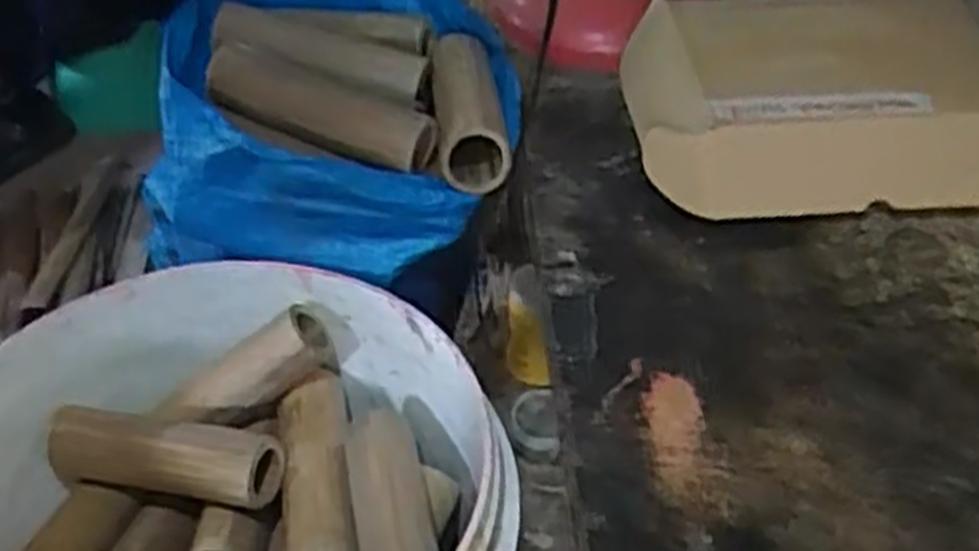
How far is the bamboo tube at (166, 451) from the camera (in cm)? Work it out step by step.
Opposite edges: (48, 439), (283, 474)
True span ≈ 17.6 cm
Apparent span = √((283 - 48)² + (474 - 439)²) = 238 px
Focal length ≈ 1040 px
Distance from the camera = focal length × true span / apparent span = 1040 × 17.6 / 238 = 76.9 cm
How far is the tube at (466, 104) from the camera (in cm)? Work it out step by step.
Opposite edges: (464, 34), (477, 194)
True span ≈ 12.8 cm
Apparent span = √((477 - 464)² + (194 - 34)²) = 161 px
Distance from the camera = focal length × true span / apparent span = 1040 × 12.8 / 161 = 82.7 cm
